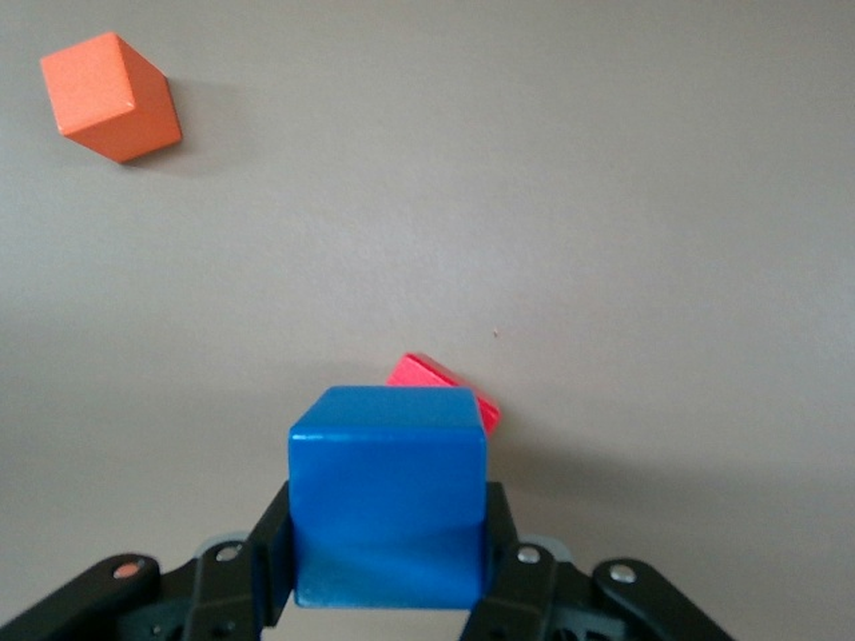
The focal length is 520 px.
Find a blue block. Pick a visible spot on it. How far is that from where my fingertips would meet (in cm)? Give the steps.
Where the fingertips would meet: at (396, 510), depth ~ 16.4 cm
Blue block: at (388, 461), depth ~ 12.6 cm
Forward = object depth - fingertip depth = 12.6 - 16.4 = -3.8 cm
Right of the fingertips ~ 0.0 cm
Down from the fingertips ~ -2.6 cm
Total distance = sqrt(forward**2 + right**2 + down**2) = sqrt((-3.8)**2 + 0.0**2 + (-2.6)**2) = 4.6 cm
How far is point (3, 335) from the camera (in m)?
0.355
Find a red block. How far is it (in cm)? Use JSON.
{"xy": [417, 370], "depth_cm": 26.4}
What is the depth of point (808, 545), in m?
0.293
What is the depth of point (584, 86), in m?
0.321
